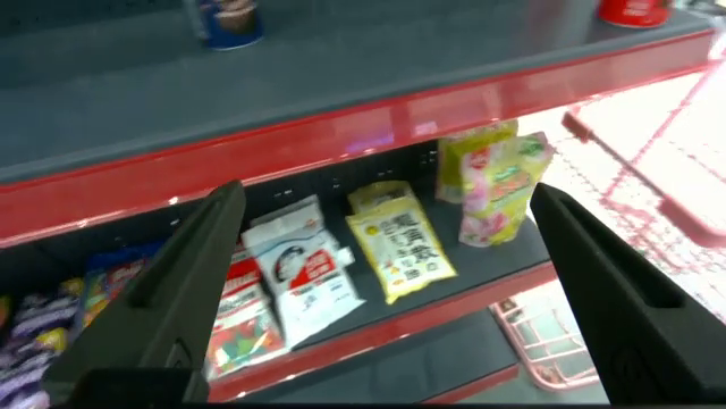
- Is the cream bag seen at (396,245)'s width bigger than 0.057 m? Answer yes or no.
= Yes.
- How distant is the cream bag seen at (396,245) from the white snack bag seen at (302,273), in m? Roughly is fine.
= 0.17
